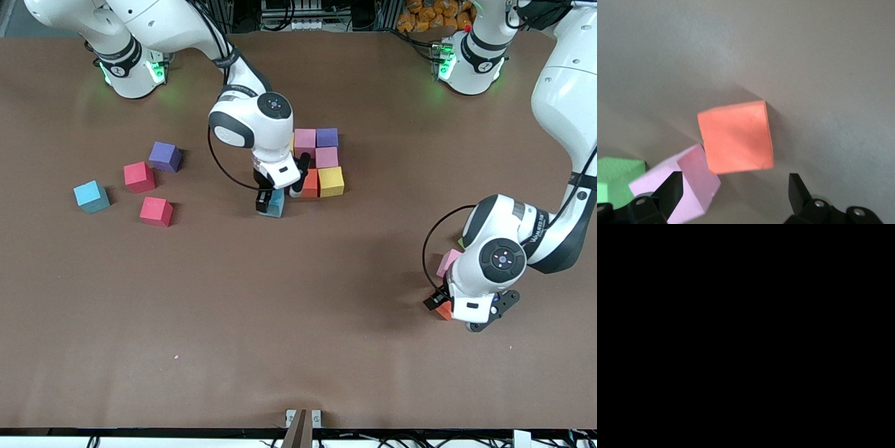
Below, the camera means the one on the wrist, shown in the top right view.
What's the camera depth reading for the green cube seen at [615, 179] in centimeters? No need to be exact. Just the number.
20
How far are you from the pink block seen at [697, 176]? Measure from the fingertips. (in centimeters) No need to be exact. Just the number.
5
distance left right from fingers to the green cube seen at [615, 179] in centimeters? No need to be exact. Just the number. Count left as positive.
14
